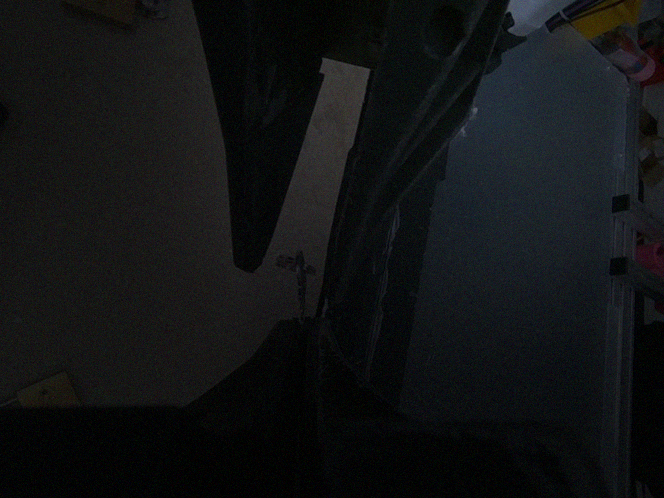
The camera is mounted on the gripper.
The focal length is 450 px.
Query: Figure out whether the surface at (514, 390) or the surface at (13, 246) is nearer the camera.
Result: The surface at (13, 246).
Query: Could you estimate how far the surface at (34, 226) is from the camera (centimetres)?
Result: 31.7 centimetres.
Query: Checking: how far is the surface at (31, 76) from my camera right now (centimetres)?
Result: 32.9 centimetres.
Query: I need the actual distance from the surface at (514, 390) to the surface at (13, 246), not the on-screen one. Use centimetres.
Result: 55.5 centimetres.
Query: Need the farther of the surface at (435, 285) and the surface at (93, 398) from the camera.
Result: The surface at (435, 285).
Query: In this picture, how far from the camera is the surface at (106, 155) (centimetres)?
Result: 35.0 centimetres.
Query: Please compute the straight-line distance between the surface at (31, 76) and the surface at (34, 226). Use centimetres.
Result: 11.4 centimetres.
